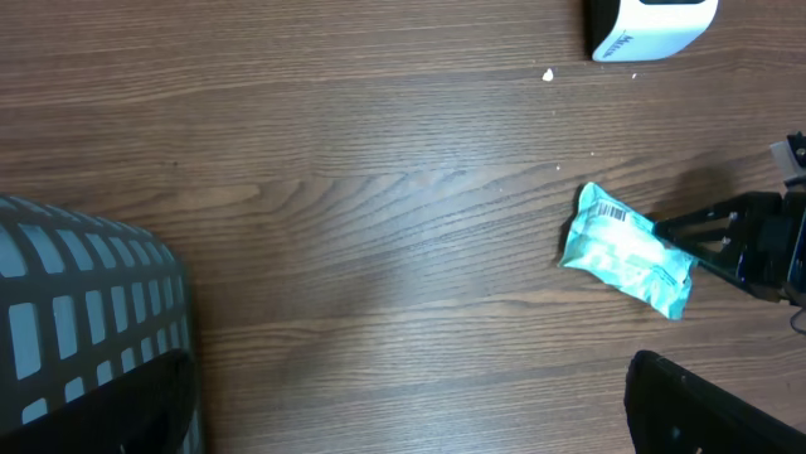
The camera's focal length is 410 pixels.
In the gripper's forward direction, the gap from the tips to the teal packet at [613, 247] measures 10 in.
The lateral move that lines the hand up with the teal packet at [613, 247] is 8 in right.
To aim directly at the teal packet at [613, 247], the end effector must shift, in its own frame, down.
